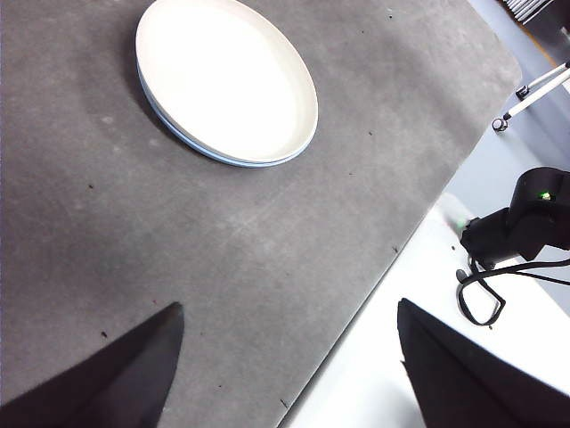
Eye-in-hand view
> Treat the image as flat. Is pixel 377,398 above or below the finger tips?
Below.
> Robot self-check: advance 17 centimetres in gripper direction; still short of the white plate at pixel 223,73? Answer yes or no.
Yes.
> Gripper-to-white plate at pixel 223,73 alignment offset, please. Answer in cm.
left: 7.8, up: 6.0
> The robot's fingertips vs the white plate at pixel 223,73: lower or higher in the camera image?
Lower.
